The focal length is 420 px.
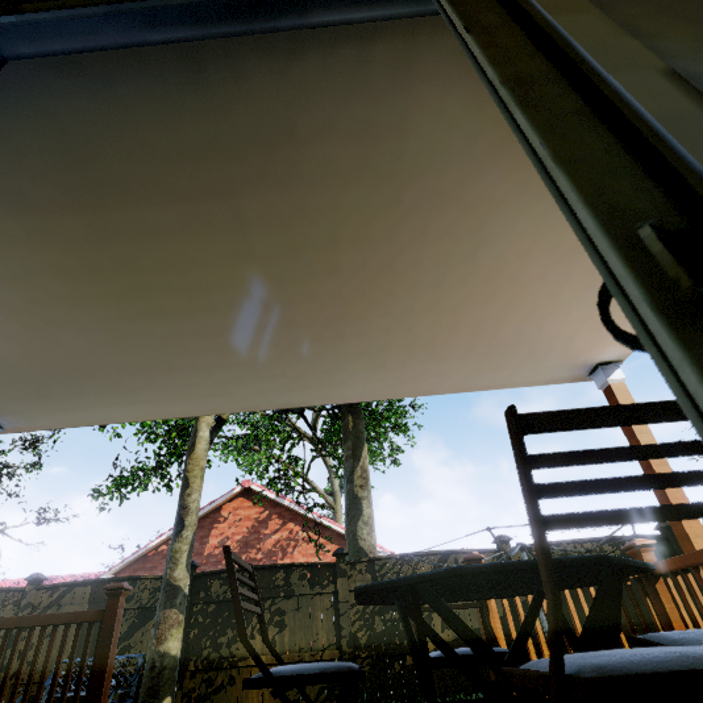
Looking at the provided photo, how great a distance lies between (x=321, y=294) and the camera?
109 inches

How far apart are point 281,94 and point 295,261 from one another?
92cm

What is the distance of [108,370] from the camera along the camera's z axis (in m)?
3.21

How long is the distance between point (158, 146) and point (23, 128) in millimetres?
554

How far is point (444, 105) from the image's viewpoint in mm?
1905

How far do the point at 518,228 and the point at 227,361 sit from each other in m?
2.23

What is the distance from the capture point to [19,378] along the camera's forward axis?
3.18 meters

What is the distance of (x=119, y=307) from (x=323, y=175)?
1.60m

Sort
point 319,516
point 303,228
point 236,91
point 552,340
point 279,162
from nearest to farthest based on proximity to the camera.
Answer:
1. point 236,91
2. point 279,162
3. point 303,228
4. point 552,340
5. point 319,516

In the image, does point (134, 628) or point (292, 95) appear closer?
point (292, 95)

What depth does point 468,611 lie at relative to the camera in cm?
767

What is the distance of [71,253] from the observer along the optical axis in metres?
2.29

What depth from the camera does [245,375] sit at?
3472 millimetres

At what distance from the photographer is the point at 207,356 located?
3.19 metres

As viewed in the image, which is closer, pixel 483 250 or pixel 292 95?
pixel 292 95

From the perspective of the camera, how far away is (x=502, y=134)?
2047mm

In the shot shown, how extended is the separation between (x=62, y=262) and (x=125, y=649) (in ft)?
26.6

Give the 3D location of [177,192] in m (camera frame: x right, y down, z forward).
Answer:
(-0.88, -0.79, 2.07)

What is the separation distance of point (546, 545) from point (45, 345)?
10.9ft

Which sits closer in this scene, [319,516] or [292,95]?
[292,95]

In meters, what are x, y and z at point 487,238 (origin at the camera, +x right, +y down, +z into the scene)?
(0.79, -0.66, 2.56)

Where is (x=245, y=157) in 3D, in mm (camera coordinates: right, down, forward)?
(-505, -913, 1975)

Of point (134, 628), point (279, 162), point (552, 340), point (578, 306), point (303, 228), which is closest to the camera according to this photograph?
point (279, 162)
